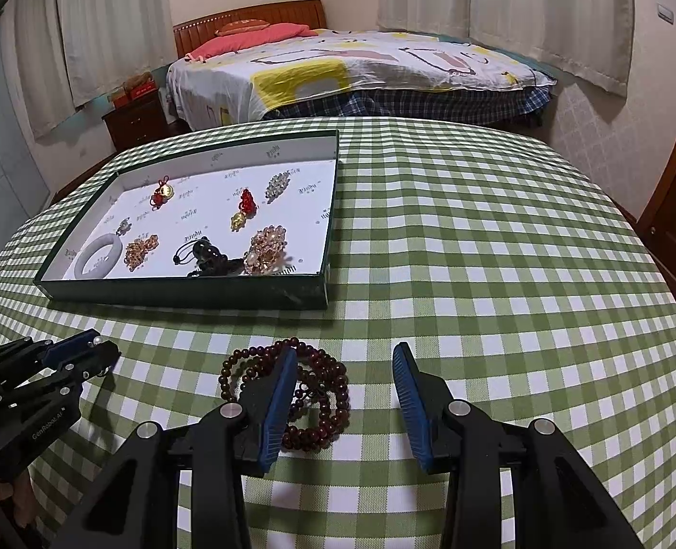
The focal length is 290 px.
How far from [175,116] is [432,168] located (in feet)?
7.819

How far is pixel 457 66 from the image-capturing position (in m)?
0.750

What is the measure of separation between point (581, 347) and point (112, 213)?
1.705 ft

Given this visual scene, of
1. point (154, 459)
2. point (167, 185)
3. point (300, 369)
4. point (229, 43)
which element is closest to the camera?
point (154, 459)

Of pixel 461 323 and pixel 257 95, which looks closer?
pixel 461 323

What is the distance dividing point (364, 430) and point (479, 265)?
5.70 inches

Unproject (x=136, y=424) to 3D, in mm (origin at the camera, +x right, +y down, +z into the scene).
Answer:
(-130, 95, 136)

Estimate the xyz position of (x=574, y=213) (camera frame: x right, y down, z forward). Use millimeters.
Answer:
(265, -71, 244)

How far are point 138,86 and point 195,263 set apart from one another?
2.280 m

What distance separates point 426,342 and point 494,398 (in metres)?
0.054

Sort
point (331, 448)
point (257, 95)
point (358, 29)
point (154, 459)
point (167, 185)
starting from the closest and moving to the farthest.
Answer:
point (154, 459) → point (331, 448) → point (167, 185) → point (257, 95) → point (358, 29)

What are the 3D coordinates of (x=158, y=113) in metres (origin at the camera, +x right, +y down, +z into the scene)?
(-1.315, -1.180, 1.610)

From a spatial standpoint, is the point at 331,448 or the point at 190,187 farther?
the point at 190,187

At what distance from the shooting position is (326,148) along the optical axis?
308 millimetres

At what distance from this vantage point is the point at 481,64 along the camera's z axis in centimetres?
83.0

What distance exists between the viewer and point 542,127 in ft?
3.772

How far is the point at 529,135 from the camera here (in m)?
1.239

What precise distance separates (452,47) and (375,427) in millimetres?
1481

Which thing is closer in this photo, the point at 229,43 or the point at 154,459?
the point at 154,459

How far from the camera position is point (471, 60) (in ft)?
2.729

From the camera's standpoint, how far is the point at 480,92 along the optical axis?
2.539 feet

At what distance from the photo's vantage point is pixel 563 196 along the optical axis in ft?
0.868

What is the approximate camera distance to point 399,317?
0.179 meters
